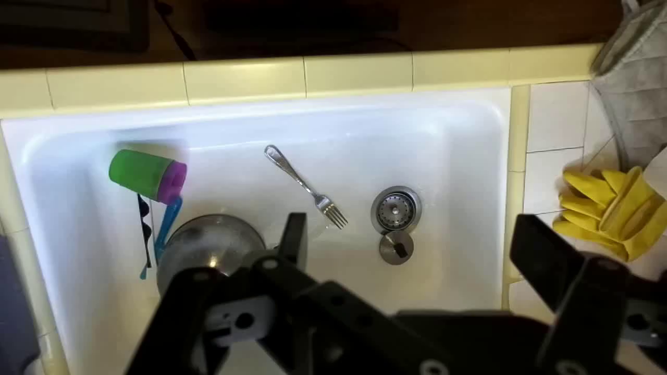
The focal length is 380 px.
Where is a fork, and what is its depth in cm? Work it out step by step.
Pixel: (297, 180)
Opposite edges: (267, 145), (344, 225)
Size in the image = √((344 - 267)² + (225 - 145)²) = 111 px
Physical size ≈ 22.2 cm
Distance = focal length · physical size / size in the image = 380 · 22.2 / 111 = 76.0 cm
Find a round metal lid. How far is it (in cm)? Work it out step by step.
Pixel: (390, 255)
Opposite edges: (379, 247), (414, 247)
Size in the image = 414 - 379 = 35 px
Physical size ≈ 7.4 cm
Distance = focal length · physical size / size in the image = 380 · 7.4 / 35 = 80.3 cm
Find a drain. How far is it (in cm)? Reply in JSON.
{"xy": [388, 208], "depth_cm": 79.2}
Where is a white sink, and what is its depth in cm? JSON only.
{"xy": [474, 155], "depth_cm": 72.3}
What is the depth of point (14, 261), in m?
0.502
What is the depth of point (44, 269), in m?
0.530
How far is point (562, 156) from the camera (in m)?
0.703
